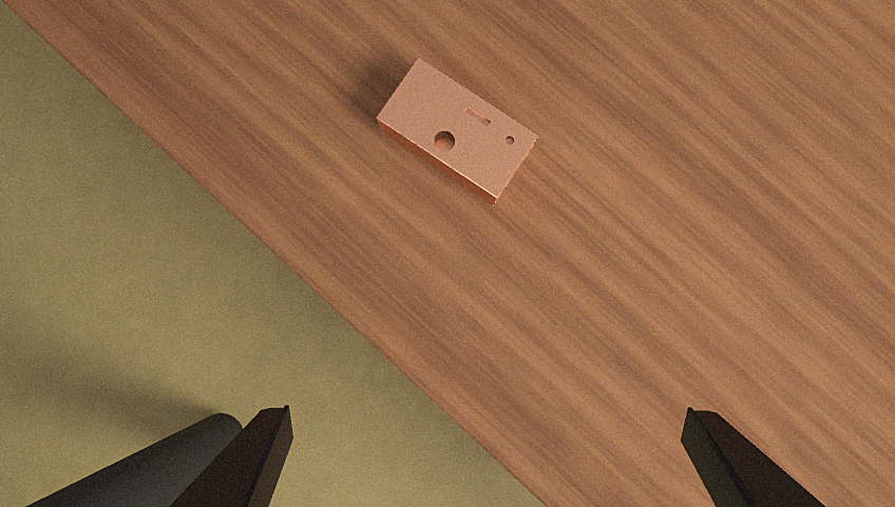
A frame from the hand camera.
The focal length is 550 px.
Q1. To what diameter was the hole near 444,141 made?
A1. Approximately 1.4 centimeters.

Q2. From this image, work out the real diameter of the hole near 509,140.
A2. Approximately 0.6 centimeters.

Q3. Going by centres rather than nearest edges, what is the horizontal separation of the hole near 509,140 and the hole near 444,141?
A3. Approximately 4.4 centimeters.

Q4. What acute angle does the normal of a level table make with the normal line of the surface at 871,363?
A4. Approximately 0 deg.

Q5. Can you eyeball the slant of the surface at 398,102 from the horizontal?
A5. Approximately 0 deg.

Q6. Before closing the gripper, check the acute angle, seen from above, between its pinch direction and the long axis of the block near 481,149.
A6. Approximately 34 deg.

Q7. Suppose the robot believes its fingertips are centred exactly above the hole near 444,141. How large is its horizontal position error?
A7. Approximately 12.8 centimeters.

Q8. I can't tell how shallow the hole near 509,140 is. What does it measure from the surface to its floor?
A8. Approximately 0.5 centimeters.

